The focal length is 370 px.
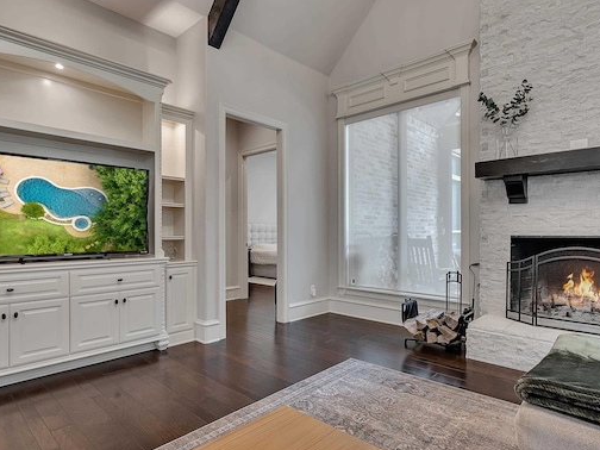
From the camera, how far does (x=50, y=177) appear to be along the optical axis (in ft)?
10.3

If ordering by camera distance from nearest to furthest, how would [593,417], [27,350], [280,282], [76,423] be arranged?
[593,417] < [76,423] < [27,350] < [280,282]

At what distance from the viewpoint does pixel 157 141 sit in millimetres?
3677

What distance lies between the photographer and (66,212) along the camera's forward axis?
3227 millimetres

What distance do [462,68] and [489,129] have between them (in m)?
0.81

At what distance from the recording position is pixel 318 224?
5.14 meters

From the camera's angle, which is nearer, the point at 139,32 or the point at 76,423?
the point at 76,423

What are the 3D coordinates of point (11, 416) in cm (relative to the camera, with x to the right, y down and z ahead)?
(-180, 120, 228)

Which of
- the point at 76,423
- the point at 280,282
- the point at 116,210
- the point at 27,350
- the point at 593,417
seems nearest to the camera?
the point at 593,417

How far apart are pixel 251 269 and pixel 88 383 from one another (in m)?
5.28

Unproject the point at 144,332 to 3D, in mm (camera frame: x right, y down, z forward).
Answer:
(-1464, 1017, 3478)

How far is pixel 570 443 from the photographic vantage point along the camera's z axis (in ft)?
4.42

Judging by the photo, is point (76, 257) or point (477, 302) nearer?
point (76, 257)

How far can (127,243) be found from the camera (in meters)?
3.58

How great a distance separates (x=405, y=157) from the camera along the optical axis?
4726 millimetres

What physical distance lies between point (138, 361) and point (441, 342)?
277cm

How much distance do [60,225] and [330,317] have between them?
10.7ft

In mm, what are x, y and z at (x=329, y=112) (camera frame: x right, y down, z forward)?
(409, -1589, 5357)

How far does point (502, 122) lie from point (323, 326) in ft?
9.37

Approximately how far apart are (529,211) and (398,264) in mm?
1652

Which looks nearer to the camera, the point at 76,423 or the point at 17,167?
the point at 76,423

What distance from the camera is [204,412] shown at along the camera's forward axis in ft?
7.58

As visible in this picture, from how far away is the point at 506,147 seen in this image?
3569 millimetres
